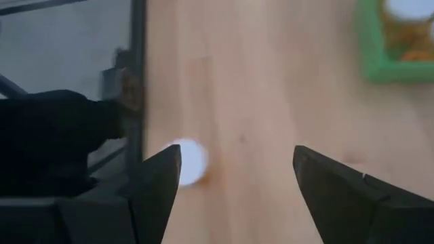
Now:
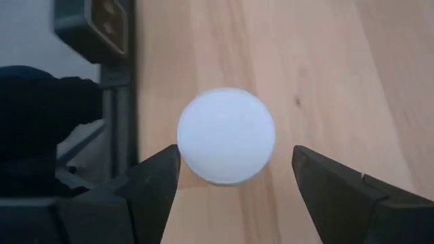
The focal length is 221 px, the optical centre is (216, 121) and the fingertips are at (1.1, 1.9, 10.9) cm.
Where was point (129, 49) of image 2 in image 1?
[140, 106]
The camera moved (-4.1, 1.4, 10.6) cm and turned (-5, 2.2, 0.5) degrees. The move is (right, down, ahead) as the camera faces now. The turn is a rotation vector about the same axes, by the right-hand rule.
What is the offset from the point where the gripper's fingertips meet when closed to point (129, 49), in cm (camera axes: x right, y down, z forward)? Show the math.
Same point in image 1: (140, 106)
Lens distortion: small
Without the rotation = (140, 106) rotated by (5, -2.2, -0.5) degrees = (129, 87)
Disparity in y = 87 - 49 = 38 px
Pixels from centre = 87 - 121 = -34 px
Depth = (focal length * move down - pixels from centre * move ahead) / disparity = (221 * 1.4 - (-34) * 10.6) / 38 = (309.4 - (-360.4)) / 38 = 669.8 / 38 = 17.6 cm
Right of the camera = (x - centre x) * depth / focal length = (129 - 216) * 17.6 / 221 = -6.9 cm
Down from the camera = (y - centre y) * depth / focal length = (49 - 121) * 17.6 / 221 = -5.7 cm
From the fingertips = (right, down, depth) - fingertips = (-6.9, -5.7, 17.6) - (1.1, 1.9, 10.9) = (-8.0, -7.6, 6.7) cm
If I closed now, would that point be between the fingertips? no
